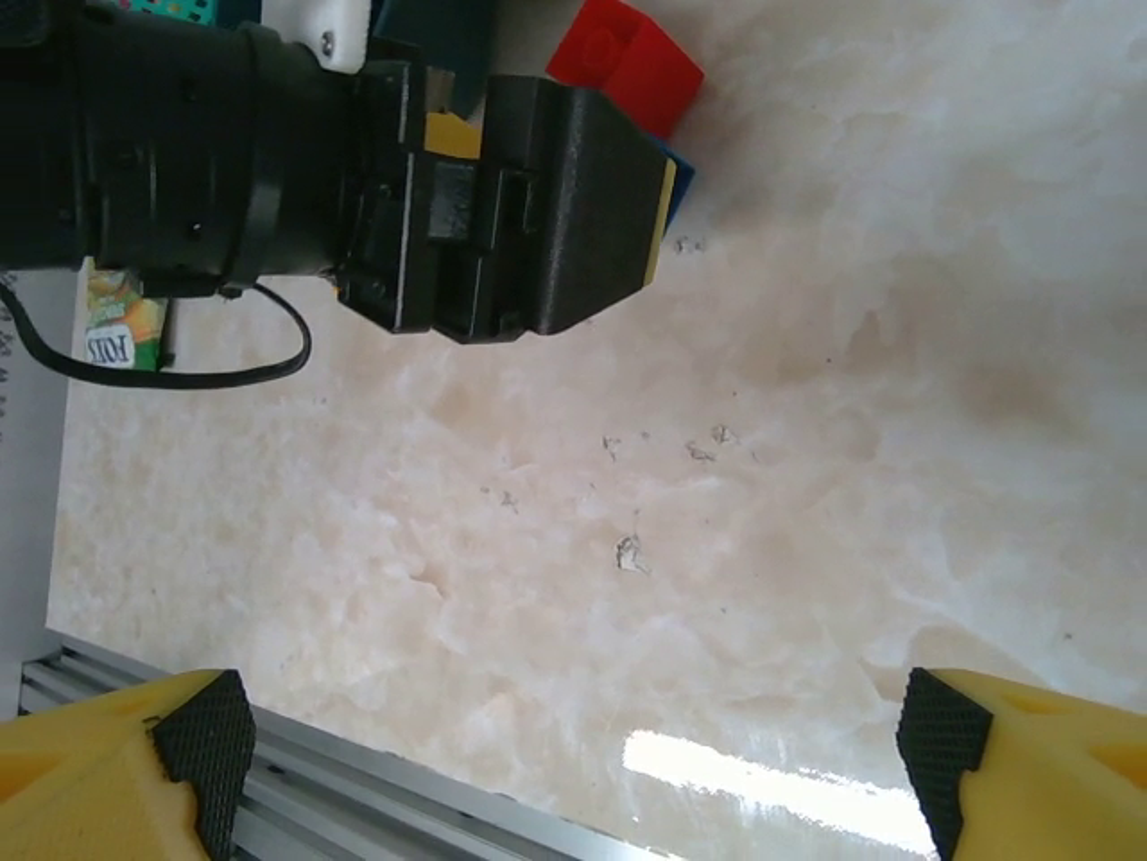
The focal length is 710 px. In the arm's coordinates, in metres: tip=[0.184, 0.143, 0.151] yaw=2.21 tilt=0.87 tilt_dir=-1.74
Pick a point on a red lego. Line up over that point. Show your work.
Red lego: pixel (615, 52)
Where the gripper would land: (885, 609)
Offset right in the picture ~ -0.062 m
Offset up in the picture ~ 0.182 m
Picture right, in the arm's axes = (cos(yaw), sin(yaw)) = (cos(2.21), sin(2.21)) = (-0.597, 0.803)
Picture up, in the arm's axes = (-sin(yaw), cos(yaw)) = (-0.803, -0.597)
Move = offset right * picture right + offset up * picture up = -0.062 * (-0.597, 0.803) + 0.182 * (-0.803, -0.597) = (-0.109, -0.158) m
Target = tip + move = (0.184, 0.143) + (-0.109, -0.158) = (0.075, -0.015) m
Distance to move = sqrt((-0.109)**2 + (-0.158)**2) = 0.192 m
Lined up already (within 0.02 m)? 0.192 >= 0.02, so no
